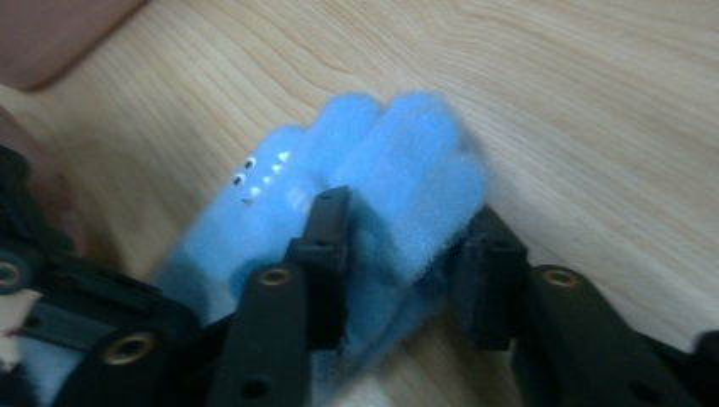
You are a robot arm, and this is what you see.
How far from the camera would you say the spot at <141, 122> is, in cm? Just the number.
16.9

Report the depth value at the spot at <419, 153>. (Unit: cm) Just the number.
8.9

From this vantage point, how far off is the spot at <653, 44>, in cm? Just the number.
11.7

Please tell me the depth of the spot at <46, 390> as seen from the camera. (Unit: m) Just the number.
0.076

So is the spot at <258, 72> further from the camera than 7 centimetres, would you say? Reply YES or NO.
YES

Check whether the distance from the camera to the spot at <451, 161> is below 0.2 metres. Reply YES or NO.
YES

